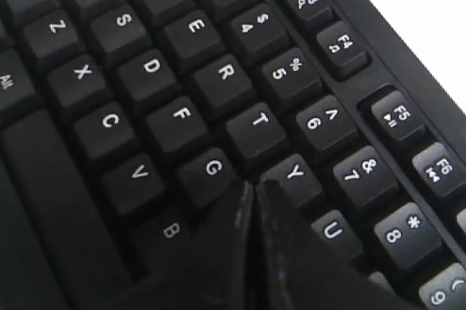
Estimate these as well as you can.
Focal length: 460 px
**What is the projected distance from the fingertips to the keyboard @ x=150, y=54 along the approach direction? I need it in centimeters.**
About 4.1 cm along the axis.

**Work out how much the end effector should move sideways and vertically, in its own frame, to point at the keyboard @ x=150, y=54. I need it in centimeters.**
You'd move 3.1 cm left and 3.9 cm up.

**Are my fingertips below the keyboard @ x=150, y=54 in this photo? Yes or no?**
Yes.

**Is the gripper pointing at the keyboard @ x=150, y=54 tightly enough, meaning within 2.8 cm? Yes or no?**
No

